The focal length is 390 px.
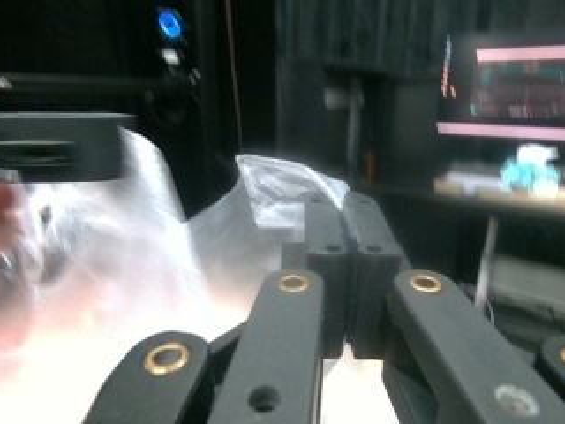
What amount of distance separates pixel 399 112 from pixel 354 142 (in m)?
0.276

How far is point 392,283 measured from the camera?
0.072 metres

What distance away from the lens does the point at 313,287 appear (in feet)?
0.230

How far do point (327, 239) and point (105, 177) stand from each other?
0.100m

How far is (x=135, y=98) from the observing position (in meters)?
1.309

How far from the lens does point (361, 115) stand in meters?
1.977

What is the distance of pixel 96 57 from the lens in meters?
1.282

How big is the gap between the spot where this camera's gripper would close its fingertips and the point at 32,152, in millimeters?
111

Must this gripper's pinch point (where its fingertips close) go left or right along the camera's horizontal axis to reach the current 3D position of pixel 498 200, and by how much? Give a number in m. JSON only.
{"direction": "right", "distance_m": 0.552}

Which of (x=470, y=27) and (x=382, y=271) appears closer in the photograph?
(x=382, y=271)

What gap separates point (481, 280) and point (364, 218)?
1.671 meters

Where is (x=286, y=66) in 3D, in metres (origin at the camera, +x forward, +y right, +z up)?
(1.496, 0.020, 0.568)

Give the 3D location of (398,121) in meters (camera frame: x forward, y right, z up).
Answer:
(1.895, 0.583, 0.457)

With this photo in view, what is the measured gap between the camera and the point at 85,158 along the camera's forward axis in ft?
0.473

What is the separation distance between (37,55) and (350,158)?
4.547 ft

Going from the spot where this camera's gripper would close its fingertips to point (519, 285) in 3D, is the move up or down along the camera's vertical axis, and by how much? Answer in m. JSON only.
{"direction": "down", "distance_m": 0.291}

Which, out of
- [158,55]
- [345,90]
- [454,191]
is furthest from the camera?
[345,90]

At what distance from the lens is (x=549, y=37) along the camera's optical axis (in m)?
1.220

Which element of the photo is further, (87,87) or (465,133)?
(465,133)

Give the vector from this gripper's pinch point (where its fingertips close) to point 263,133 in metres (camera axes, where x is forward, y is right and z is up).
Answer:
(1.408, -0.086, 0.316)

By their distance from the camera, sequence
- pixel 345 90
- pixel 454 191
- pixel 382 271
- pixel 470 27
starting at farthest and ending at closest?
pixel 345 90 > pixel 470 27 > pixel 454 191 > pixel 382 271

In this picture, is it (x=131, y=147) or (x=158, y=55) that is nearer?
(x=131, y=147)

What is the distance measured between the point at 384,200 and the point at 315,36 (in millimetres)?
1310

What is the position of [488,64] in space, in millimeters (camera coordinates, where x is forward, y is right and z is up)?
(1349, 752, 539)

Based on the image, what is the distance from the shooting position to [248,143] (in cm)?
154.4

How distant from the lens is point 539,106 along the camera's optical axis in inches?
50.46

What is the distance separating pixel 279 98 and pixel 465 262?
106.5cm
